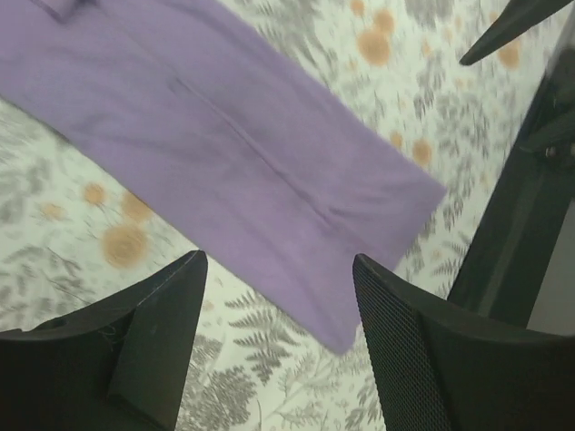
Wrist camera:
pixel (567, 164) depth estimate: 51 centimeters
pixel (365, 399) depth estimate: 38 centimeters
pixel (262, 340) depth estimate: 35 centimeters
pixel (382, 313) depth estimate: 11 centimeters
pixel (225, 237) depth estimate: 35 centimeters
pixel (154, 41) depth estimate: 36 centimeters
